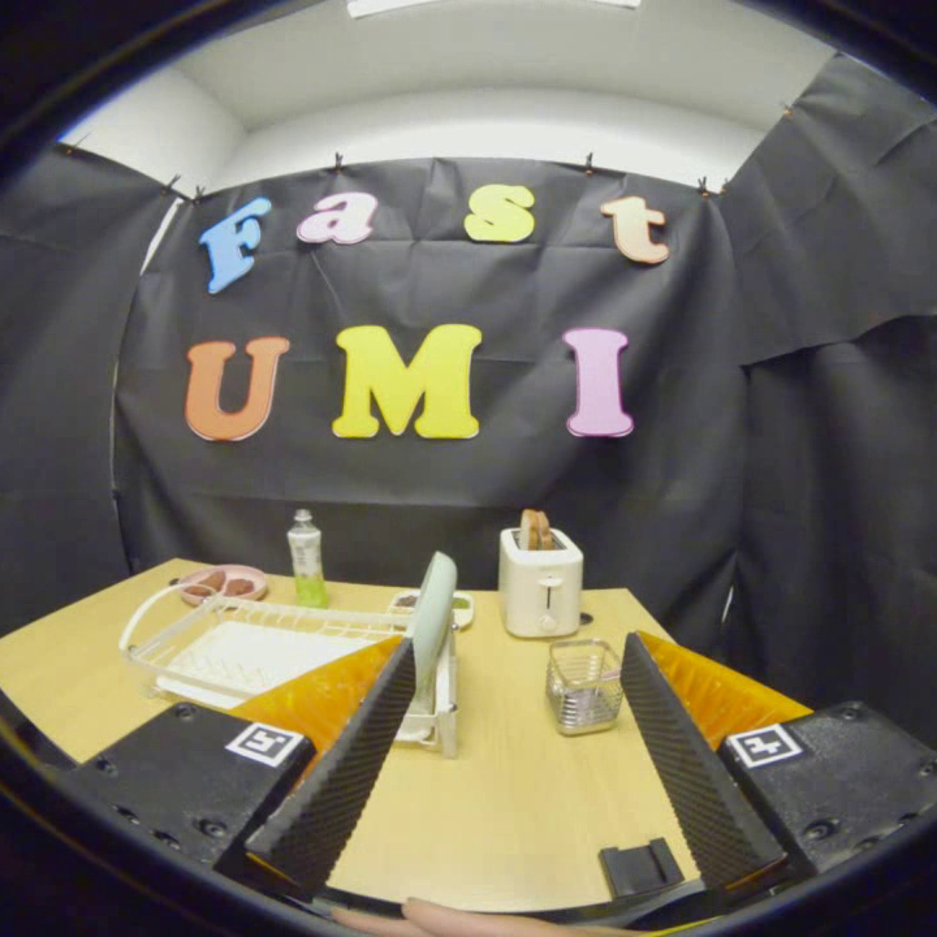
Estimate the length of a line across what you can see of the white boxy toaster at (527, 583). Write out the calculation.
True size ≈ 13.1 cm
Endpoints: (499, 583), (581, 583)
Size in pixels = 581 - 499 = 82 px
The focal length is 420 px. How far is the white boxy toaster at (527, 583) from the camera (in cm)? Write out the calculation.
Distance from the camera = focal length * true size / size in pixels = 420 * 13.1 / 82 = 67.1 cm
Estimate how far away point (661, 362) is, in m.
1.030
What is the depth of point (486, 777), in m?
0.300
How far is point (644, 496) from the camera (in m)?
1.038
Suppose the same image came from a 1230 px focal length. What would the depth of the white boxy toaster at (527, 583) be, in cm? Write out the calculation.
Distance from the camera = focal length * true size / size in pixels = 1230 * 13.1 / 82 = 196.5 cm
